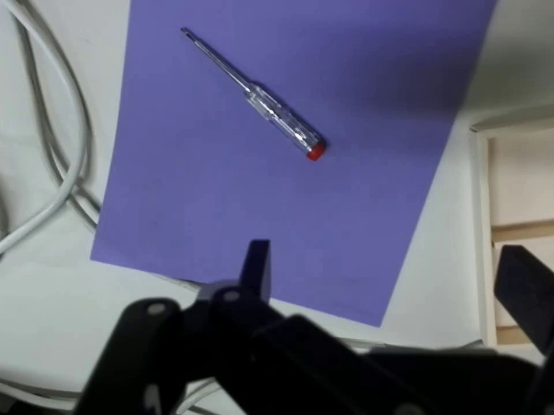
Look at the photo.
camera to the point at (x=433, y=226) longer than camera to the point at (x=210, y=384)? -> no
Kindly provide the distance between the point at (x=59, y=356) and the point at (x=417, y=286). In inches, please. -> 14.1
What is the depth value of the point at (x=417, y=286) (inches)? -> 14.1
Could you tell me how far apart the point at (x=524, y=275) and the point at (x=275, y=44) really are (inches)? -> 9.8
Depth order question: does the point at (x=524, y=275) come after the point at (x=275, y=44) going away from the camera? -> no
In this picture, how far from the camera is the point at (x=59, y=356) (inches)? -> 17.3
